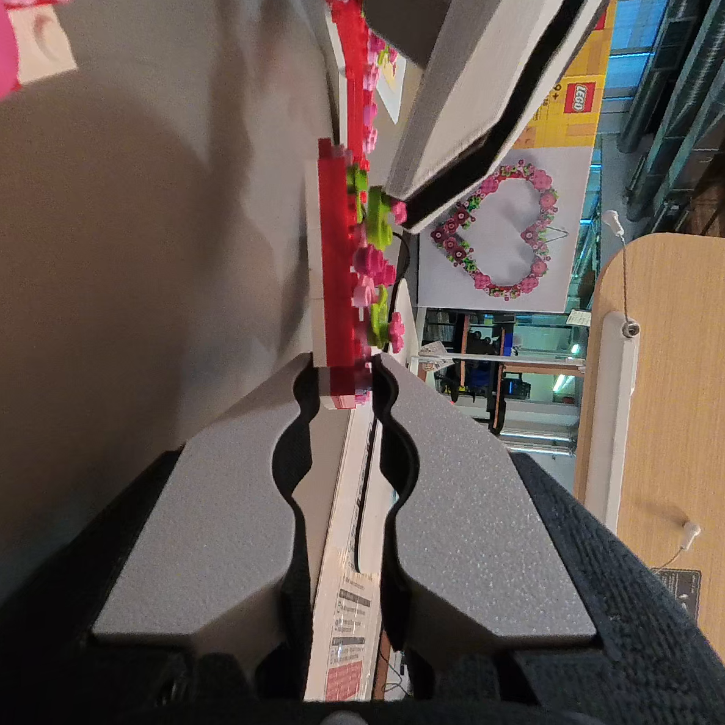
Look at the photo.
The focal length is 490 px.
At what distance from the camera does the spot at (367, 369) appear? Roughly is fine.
13 cm
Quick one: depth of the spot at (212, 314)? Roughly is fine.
13 cm
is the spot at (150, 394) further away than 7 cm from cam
Yep
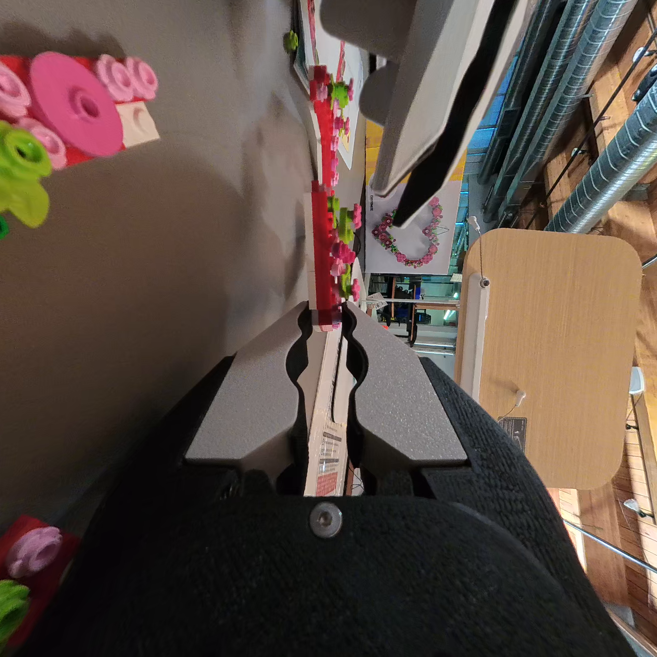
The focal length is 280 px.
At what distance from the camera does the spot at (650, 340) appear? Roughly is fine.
270 cm
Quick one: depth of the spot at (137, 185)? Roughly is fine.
8 cm
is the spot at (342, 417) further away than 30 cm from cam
Yep
